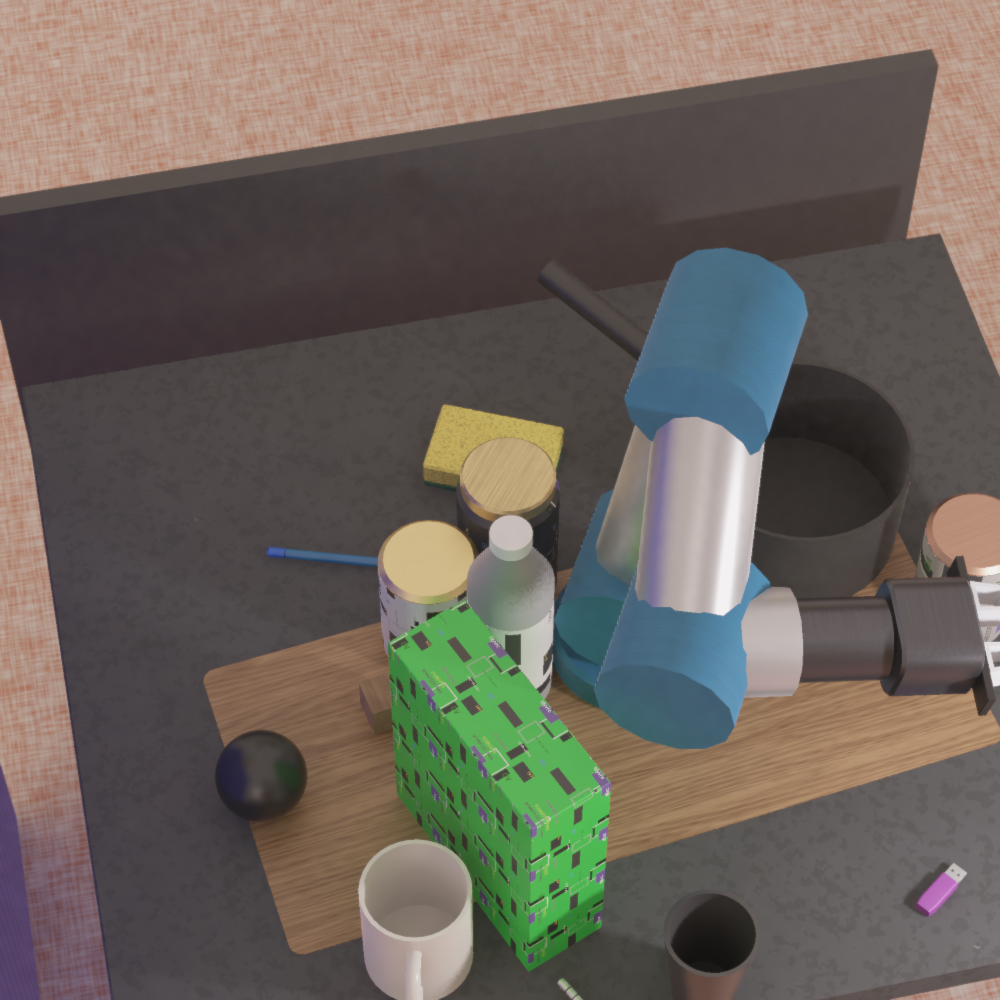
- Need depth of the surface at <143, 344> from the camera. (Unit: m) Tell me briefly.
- Estimated at 2.3 m.
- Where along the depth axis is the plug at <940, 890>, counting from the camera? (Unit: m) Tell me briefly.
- About 1.9 m from the camera.
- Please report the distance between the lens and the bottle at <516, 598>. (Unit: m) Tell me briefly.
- Around 1.9 m.
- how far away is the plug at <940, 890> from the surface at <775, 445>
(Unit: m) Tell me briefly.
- approx 0.4 m
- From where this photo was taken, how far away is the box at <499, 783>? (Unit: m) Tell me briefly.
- Roughly 1.7 m.
